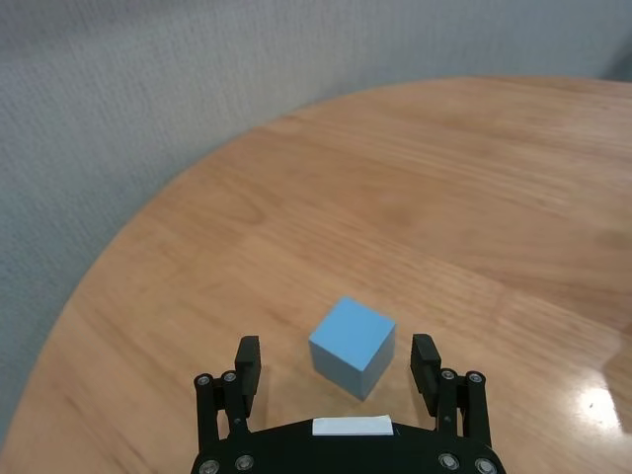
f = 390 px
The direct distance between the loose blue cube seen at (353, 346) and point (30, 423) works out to 169 mm.
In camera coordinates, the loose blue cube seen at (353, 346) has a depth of 172 mm.
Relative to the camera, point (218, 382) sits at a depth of 142 mm.
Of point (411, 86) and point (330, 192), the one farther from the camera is point (411, 86).
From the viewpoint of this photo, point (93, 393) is 202 mm away.
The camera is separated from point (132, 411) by 193 mm.
